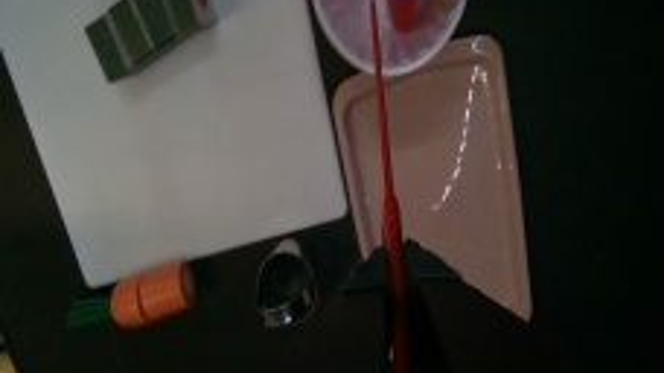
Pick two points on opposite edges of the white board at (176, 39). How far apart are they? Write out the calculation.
Actual size ~ 25.4 cm
Edges: (12, 72), (307, 13)
Apparent size = sqrt((307 - 12)**2 + (72 - 13)**2) = 301 px
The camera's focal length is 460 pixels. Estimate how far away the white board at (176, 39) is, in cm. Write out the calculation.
Depth = focal length * actual size / apparent size = 460 * 25.4 / 301 = 38.8 cm
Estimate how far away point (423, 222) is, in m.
0.41
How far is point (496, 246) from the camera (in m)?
0.42
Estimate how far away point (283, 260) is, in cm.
40.5
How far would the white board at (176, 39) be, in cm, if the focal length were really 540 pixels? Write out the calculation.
Depth = focal length * actual size / apparent size = 540 * 25.4 / 301 = 45.6 cm
